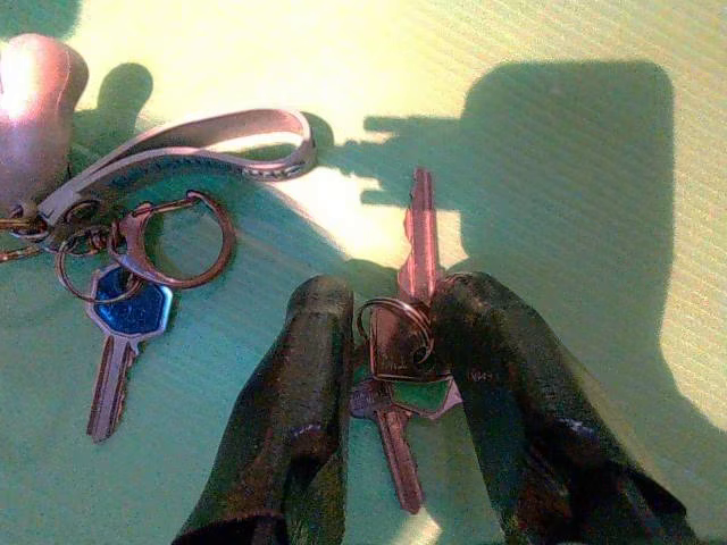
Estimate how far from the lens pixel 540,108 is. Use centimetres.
10.7cm

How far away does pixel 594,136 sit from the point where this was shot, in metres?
0.107m

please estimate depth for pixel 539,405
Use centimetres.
6.2cm

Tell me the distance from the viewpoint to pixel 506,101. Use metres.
0.107m

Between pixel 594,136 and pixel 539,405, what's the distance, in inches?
2.9in

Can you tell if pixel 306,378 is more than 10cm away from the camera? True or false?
false

